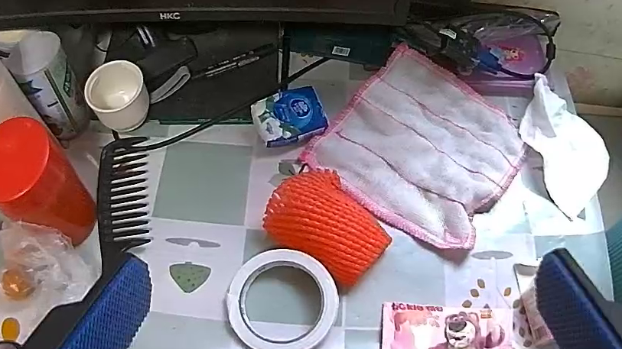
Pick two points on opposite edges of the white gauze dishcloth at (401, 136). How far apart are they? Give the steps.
Actual span ≈ 20.1 cm
Endpoints: (352, 98), (491, 204)
Apparent span = √((491 - 352)² + (204 - 98)²) = 175 px
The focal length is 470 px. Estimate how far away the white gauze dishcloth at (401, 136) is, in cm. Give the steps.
Depth = focal length · actual span / apparent span = 470 · 20.1 / 175 = 54.0 cm
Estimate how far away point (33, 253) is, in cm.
36.1
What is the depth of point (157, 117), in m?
0.517
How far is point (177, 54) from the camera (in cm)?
54.4
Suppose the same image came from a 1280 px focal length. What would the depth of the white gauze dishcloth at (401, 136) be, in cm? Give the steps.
Depth = focal length · actual span / apparent span = 1280 · 20.1 / 175 = 147.0 cm
